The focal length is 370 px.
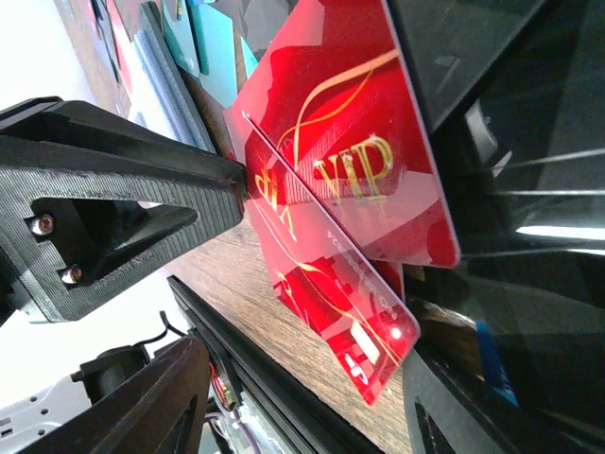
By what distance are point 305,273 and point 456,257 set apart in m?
0.067

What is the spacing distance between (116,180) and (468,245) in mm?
103

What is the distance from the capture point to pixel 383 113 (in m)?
0.063

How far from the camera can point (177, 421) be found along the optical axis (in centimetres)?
8.0

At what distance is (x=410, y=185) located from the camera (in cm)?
6.5

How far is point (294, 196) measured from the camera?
0.356 ft

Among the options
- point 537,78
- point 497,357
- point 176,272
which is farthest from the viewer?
point 176,272

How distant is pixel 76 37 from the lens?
0.508 m

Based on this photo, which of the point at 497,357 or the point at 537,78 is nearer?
the point at 537,78

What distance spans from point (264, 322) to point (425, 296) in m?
0.154

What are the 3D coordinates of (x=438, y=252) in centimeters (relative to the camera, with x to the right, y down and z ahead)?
(2.4, 0.4, 6.5)

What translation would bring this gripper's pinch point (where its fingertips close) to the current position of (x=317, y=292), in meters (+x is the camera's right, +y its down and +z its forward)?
(0.004, -0.013, 0.026)

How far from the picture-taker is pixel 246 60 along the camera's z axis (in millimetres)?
115

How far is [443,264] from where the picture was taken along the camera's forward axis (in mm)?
65

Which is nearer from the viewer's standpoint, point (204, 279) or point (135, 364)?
point (204, 279)

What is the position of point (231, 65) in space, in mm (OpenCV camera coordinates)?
(-24, -55, 126)

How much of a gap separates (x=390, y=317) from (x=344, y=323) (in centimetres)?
2.5

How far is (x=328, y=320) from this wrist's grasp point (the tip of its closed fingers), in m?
0.027

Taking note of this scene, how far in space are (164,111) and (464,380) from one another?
175mm

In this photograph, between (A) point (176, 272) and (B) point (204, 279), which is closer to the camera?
(B) point (204, 279)

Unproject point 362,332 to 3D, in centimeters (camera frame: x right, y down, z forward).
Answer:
(1.7, 3.0, 10.4)

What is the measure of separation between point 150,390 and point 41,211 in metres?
0.082

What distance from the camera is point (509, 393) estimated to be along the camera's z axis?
71 mm

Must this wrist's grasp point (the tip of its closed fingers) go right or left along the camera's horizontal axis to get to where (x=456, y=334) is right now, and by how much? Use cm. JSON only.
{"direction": "right", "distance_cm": 3.2}

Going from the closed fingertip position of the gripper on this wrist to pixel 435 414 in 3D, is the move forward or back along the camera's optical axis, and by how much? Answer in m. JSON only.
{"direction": "back", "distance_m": 0.017}

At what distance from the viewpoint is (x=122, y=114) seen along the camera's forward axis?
1.311ft

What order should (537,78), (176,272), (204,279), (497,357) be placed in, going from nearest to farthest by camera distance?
1. (537,78)
2. (497,357)
3. (204,279)
4. (176,272)
